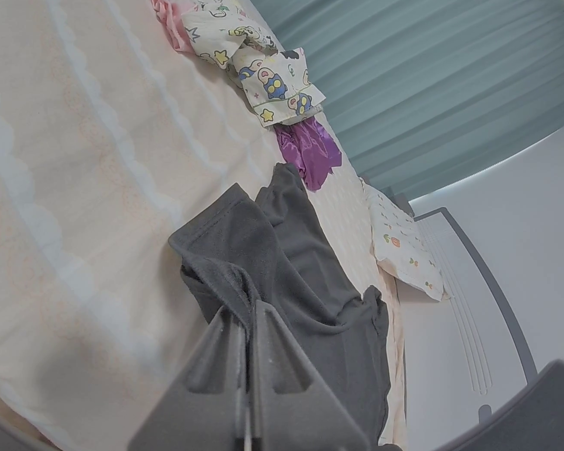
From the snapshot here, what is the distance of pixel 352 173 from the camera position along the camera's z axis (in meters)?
1.13

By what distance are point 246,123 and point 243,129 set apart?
21 millimetres

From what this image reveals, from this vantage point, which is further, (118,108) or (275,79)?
(275,79)

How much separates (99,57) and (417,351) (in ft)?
3.54

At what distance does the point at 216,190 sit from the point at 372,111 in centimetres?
158.6

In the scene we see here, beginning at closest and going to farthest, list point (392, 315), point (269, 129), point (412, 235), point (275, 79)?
1. point (275, 79)
2. point (269, 129)
3. point (392, 315)
4. point (412, 235)

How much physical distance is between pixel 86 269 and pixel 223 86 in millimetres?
294

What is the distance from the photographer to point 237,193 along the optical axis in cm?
17.8

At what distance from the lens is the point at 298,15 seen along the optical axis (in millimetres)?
1136

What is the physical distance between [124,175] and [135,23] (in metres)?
0.20

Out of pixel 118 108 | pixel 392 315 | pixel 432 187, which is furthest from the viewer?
pixel 432 187

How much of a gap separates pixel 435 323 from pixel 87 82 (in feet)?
3.66

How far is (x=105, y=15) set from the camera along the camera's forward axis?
0.12 metres

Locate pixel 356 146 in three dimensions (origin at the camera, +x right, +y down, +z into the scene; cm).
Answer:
(56.6, -56.7, 157.6)

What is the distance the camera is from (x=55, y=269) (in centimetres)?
7.5

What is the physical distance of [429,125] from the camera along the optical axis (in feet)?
4.46

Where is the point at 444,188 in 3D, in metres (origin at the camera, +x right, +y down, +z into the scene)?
(1.252, -0.239, 1.528)

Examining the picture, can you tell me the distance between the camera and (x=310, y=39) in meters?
1.22

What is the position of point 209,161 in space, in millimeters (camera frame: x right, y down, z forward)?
(-71, -62, 207)

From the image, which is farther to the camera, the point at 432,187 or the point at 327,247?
the point at 432,187

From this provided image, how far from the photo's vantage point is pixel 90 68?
0.344 ft

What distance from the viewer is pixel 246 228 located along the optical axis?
0.593ft

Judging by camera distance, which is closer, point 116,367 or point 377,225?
point 116,367
